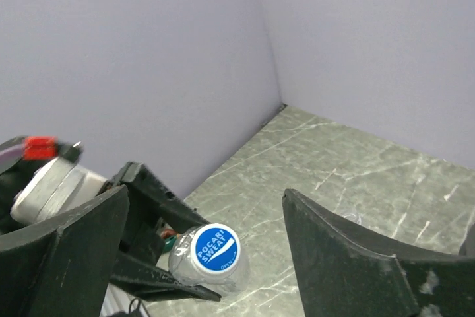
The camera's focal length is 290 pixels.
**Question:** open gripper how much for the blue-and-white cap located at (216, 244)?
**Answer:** 2.9 centimetres

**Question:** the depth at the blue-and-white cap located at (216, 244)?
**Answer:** 16.6 centimetres

